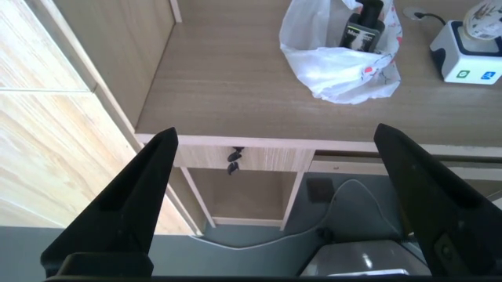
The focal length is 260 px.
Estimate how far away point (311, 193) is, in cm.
115.2
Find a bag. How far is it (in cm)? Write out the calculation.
Position in the image: (347, 75)
Edge pixels: (283, 52), (396, 52)
Size in the image = 396 - 283 = 113 px
True size ≈ 20.4 cm
Depth = focal length * true size / size in the image = 260 * 20.4 / 113 = 46.9 cm
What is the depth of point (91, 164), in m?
0.512
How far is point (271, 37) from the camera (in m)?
0.596
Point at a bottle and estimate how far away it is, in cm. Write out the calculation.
Position in the image: (365, 27)
Edge pixels: (349, 19), (383, 31)
Size in the image = sqrt((383 - 349)^2 + (31 - 19)^2) = 36 px
True size ≈ 6.2 cm
Depth = focal length * true size / size in the image = 260 * 6.2 / 36 = 44.8 cm
